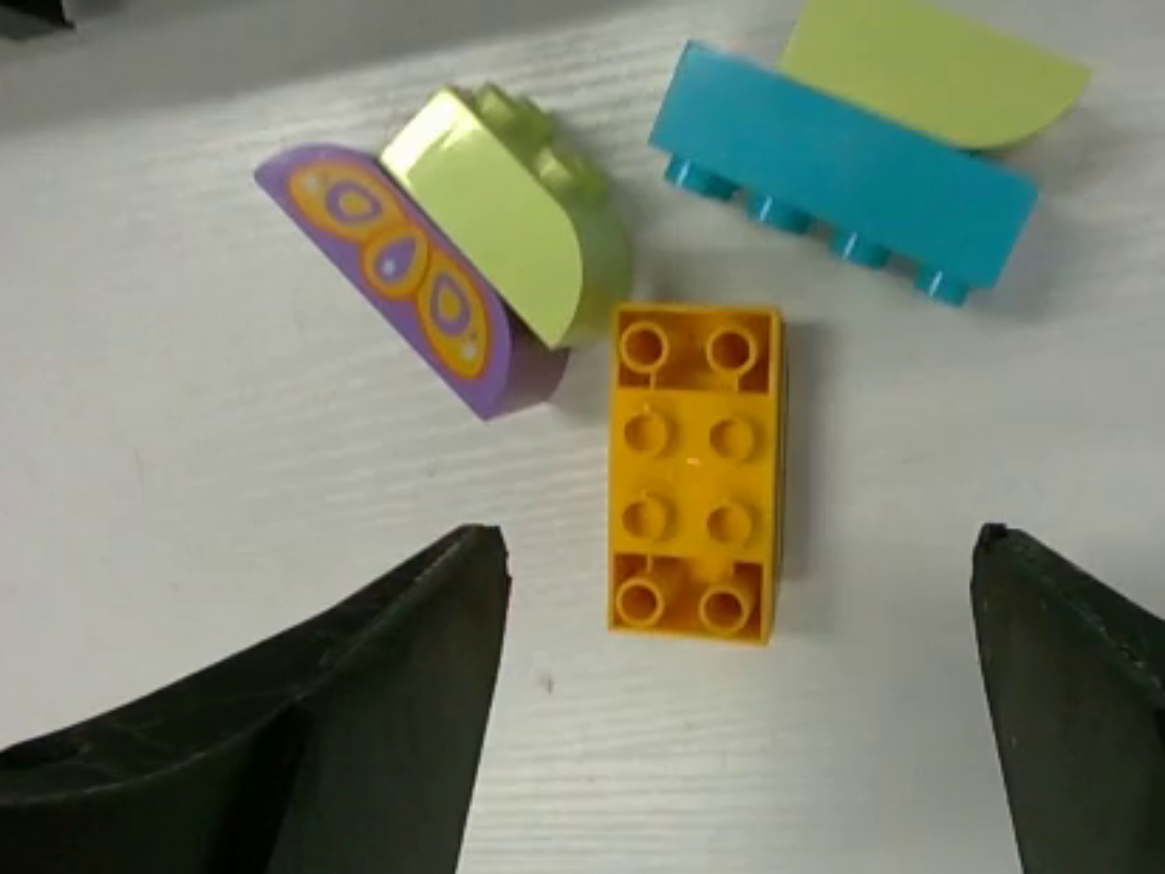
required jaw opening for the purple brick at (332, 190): 2 cm
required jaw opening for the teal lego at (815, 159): 2 cm
